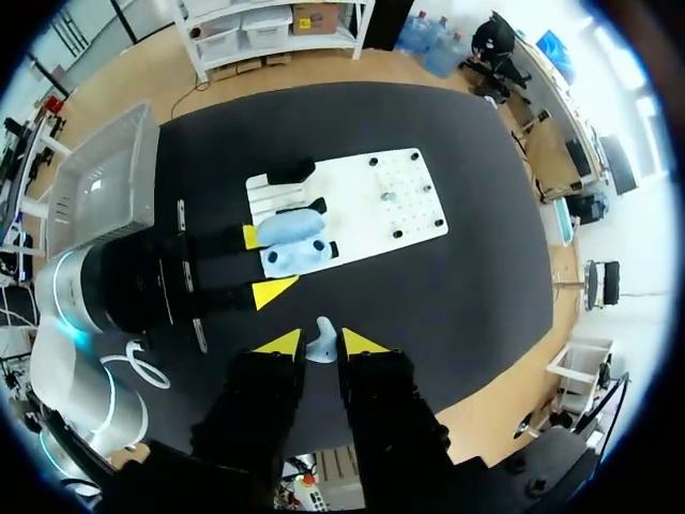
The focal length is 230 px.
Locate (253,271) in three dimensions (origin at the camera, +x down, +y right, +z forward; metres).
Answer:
(0.030, -0.108, 0.309)

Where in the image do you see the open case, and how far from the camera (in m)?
(290, 244), 0.157 m

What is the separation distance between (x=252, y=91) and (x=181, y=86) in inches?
26.29

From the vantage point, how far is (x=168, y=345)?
0.277 metres

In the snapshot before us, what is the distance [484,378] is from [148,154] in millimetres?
771

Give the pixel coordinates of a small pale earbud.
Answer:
(321, 338)

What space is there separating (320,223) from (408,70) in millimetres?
1925

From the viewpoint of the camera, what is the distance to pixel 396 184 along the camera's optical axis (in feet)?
1.113

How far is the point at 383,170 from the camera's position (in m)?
0.339

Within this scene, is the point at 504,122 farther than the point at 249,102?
Yes

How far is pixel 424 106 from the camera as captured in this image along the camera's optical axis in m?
0.375

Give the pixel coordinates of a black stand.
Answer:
(288, 172)

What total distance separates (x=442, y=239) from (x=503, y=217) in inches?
7.27

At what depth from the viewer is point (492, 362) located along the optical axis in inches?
13.18

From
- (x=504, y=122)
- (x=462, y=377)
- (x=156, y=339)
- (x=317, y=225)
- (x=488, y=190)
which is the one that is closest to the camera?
(x=317, y=225)

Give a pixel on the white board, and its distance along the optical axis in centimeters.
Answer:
(354,213), 32.6 centimeters

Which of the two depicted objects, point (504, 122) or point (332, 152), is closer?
point (332, 152)

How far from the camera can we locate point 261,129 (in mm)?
334

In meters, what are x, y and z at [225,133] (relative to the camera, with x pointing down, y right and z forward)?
(-0.203, -0.181, 0.327)

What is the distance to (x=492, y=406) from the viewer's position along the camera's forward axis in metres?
0.836

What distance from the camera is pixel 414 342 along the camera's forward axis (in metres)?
0.322
